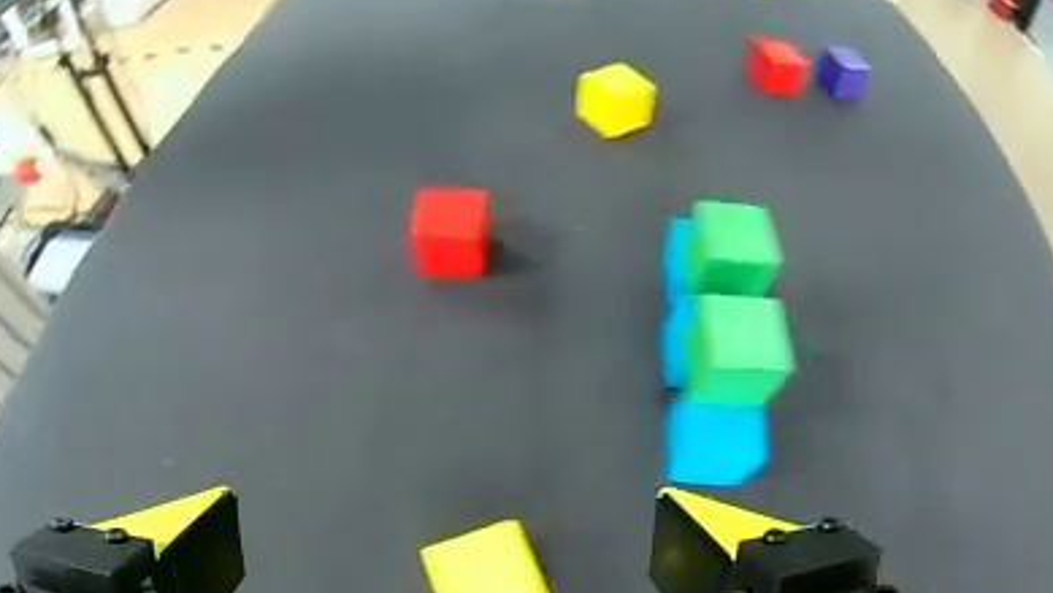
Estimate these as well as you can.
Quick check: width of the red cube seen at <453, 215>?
Close to 3.4cm.
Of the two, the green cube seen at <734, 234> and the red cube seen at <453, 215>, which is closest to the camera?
Looks like the green cube.
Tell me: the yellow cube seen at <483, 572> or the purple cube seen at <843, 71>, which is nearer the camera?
Going with the yellow cube.
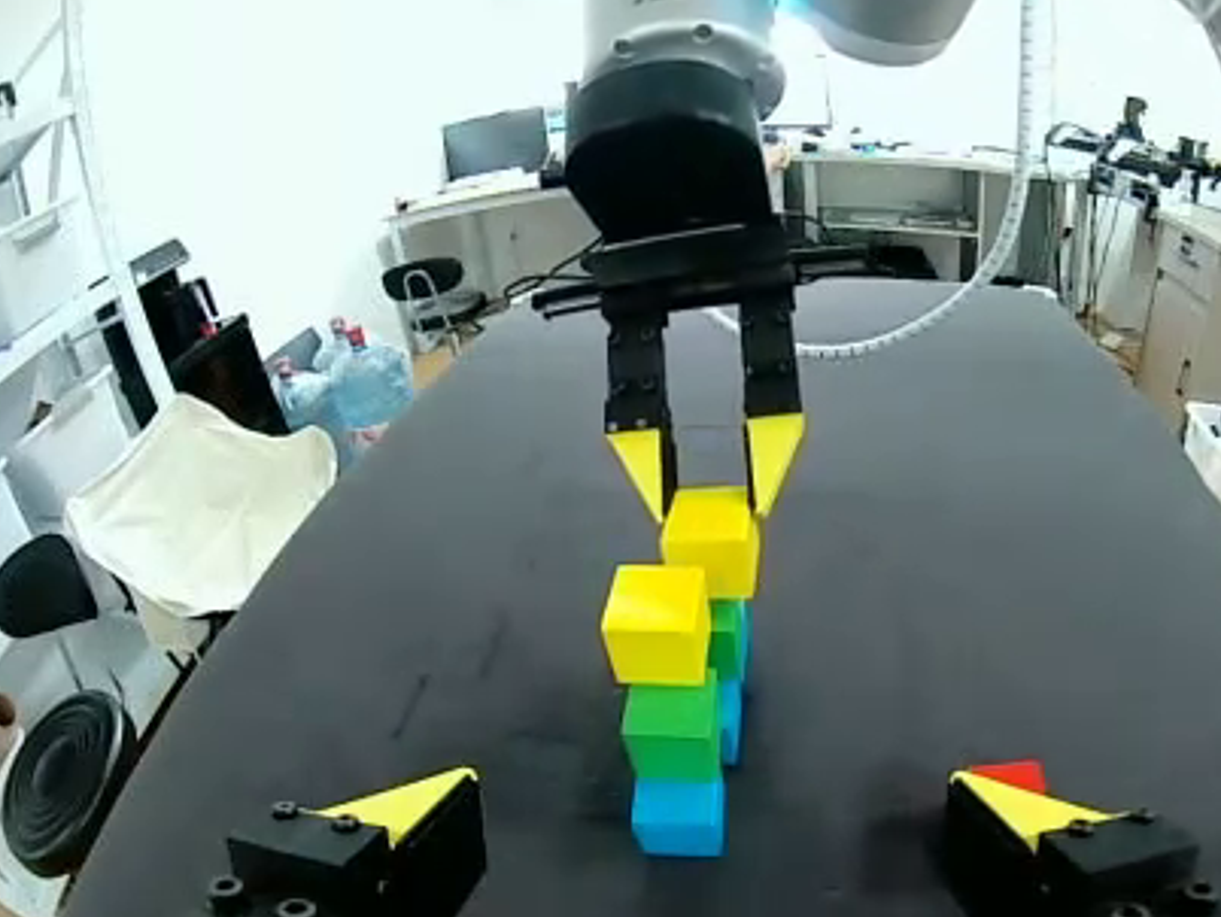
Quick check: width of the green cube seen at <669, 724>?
Close to 3.1cm.
